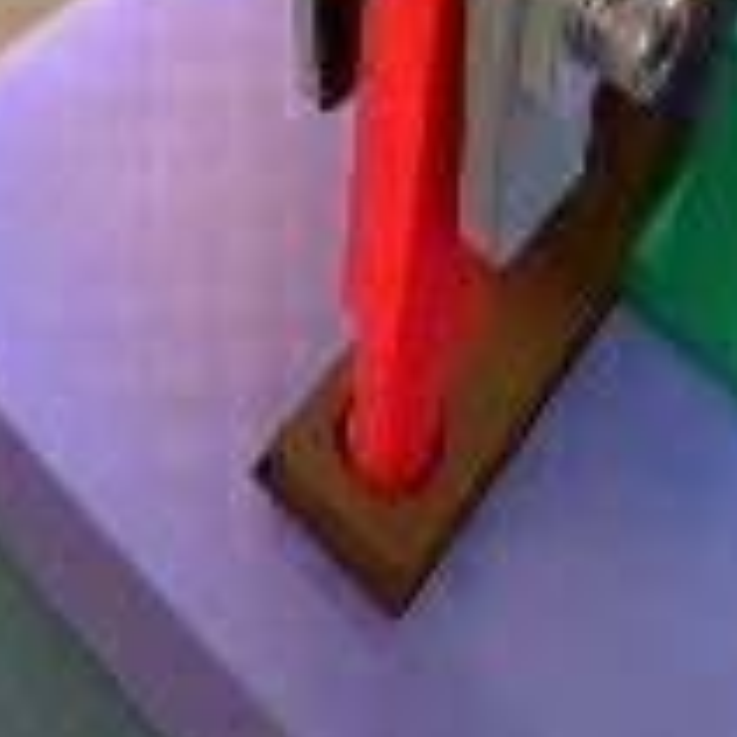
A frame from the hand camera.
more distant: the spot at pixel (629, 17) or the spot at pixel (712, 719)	The spot at pixel (712, 719)
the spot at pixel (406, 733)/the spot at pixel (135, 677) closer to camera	The spot at pixel (406, 733)
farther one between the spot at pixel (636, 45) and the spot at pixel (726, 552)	The spot at pixel (726, 552)
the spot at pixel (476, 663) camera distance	182 mm
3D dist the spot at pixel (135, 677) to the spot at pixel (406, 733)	66 mm
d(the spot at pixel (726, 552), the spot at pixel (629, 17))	111 mm
